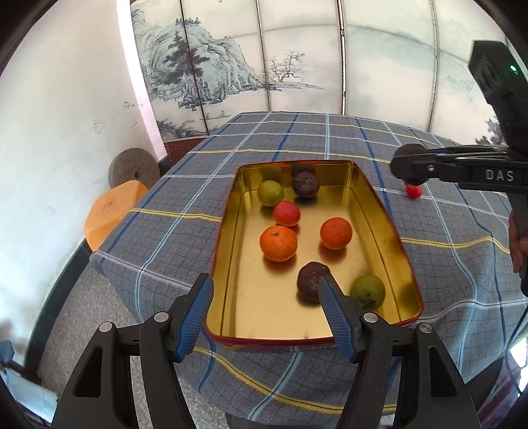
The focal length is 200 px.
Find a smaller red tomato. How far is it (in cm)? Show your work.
Position in the image: (286, 213)
Edge pixels: (273, 210), (300, 217)
Apparent span = √((300 − 273)² + (217 − 210)²) = 28 px
Physical span ≈ 3.4 cm
Distance = focal length × physical span / apparent span = 200 × 3.4 / 28 = 24.3 cm
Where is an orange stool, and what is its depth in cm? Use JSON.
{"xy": [112, 206], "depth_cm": 65.6}
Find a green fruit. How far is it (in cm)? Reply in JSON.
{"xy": [367, 289], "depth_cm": 15.2}
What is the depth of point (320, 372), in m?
0.15
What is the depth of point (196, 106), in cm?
124.5
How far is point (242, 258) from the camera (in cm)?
23.6
